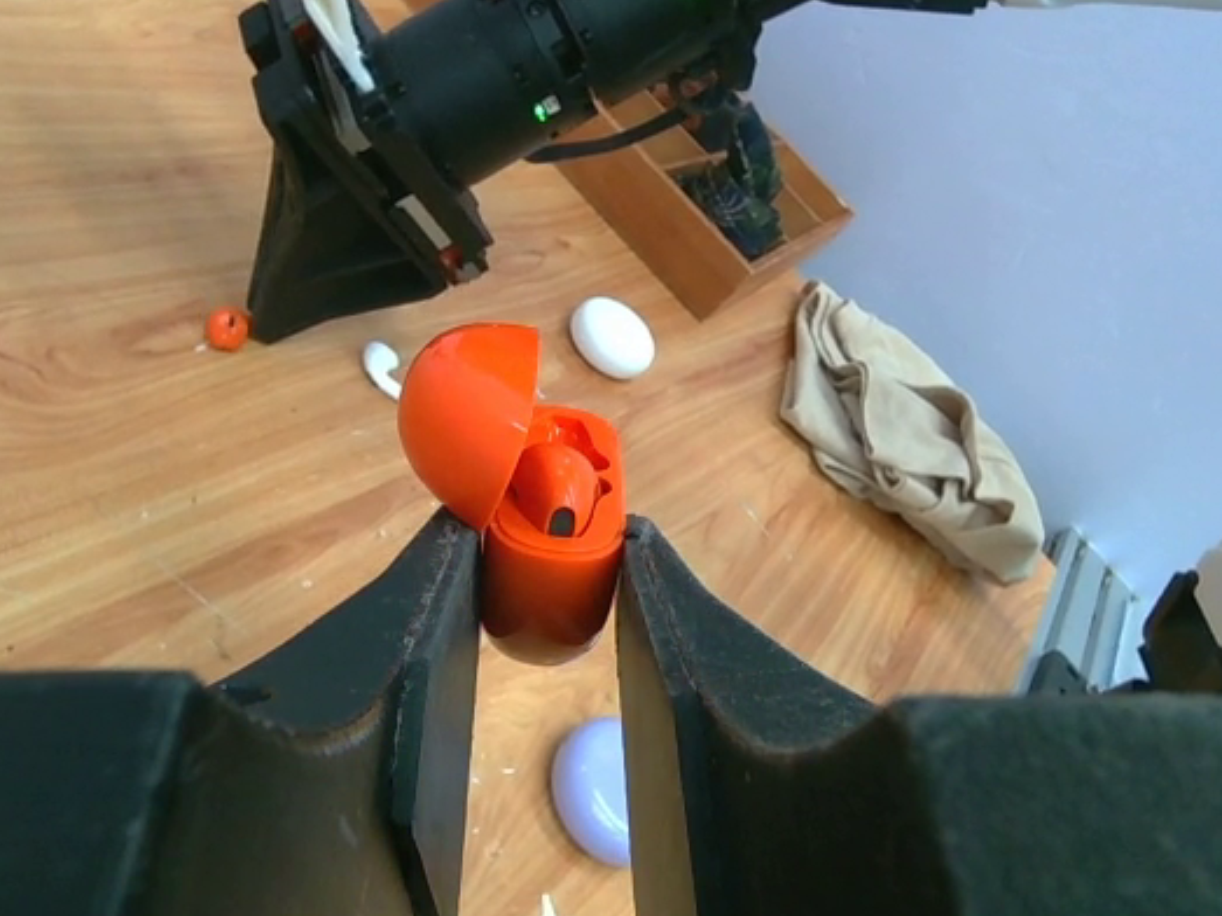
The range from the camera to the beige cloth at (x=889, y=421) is 22.4 inches.
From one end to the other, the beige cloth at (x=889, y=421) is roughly 8.3 inches.
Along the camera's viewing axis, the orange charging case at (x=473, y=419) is 4.9 inches out.
